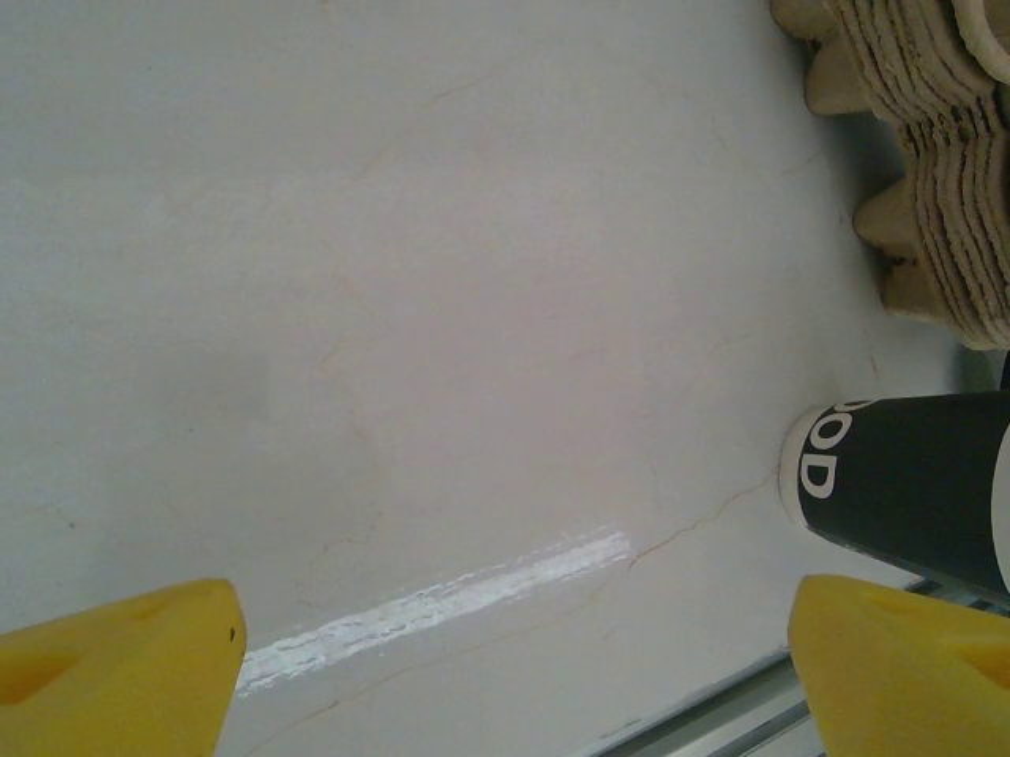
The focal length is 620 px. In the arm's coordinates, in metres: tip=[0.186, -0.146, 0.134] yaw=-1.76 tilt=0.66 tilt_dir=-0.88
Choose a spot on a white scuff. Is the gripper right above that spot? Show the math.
White scuff: at (321, 647)
Spot straight below the gripper: (351, 502)
Offset right in the picture ≈ -0.010 m
Offset up in the picture ≈ -0.046 m
Picture right, in the arm's axes = (cos(yaw), sin(yaw)) = (cos(-1.76), sin(-1.76)) = (-0.188, -0.982)
Picture up, in the arm's axes = (-sin(yaw), cos(yaw)) = (0.982, -0.188)
Move = offset right × picture right + offset up × picture up = -0.010 × (-0.188, -0.982) + (-0.046) × (0.982, -0.188) = (-0.043, 0.018) m
Target = tip + move = (0.186, -0.146) + (-0.043, 0.018) = (0.143, -0.128) m
Distance to move = √((-0.043)² + 0.018²) = 0.047 m
Lined up (within 0.02 m)? 0.047 ≥ 0.02, so no
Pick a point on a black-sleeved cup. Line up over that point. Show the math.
Black-sleeved cup: at (900, 481)
Spot straight below the gripper: (351, 502)
Offset right in the picture ≈ 0.191 m
Offset up in the picture ≈ 0.001 m
Picture right, in the arm's axes = (cos(yaw), sin(yaw)) = (cos(-1.76), sin(-1.76)) = (-0.188, -0.982)
Picture up, in the arm's axes = (-sin(yaw), cos(yaw)) = (0.982, -0.188)
Move = offset right × picture right + offset up × picture up = 0.191 × (-0.188, -0.982) + 0.001 × (0.982, -0.188) = (-0.035, -0.188) m
Target = tip + move = (0.186, -0.146) + (-0.035, -0.188) = (0.151, -0.334) m
Distance to move = √((-0.035)² + (-0.188)²) = 0.191 m
Lined up already (within 0.02 m)? 0.191 ≥ 0.02, so no
